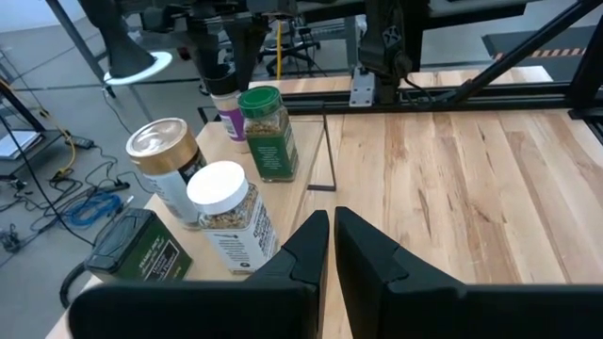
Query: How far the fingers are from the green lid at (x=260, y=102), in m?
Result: 0.222 m.
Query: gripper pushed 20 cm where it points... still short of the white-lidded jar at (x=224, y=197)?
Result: No.
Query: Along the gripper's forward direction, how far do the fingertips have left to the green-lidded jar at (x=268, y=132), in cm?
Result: 21.7 cm.
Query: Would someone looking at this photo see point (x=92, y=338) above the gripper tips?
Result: No.
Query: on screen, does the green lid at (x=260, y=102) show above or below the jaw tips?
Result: Above.
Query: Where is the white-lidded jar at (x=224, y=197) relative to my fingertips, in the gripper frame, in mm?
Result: Left: 67 mm, down: 35 mm, forward: 101 mm.
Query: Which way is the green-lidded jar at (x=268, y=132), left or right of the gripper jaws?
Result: Left.
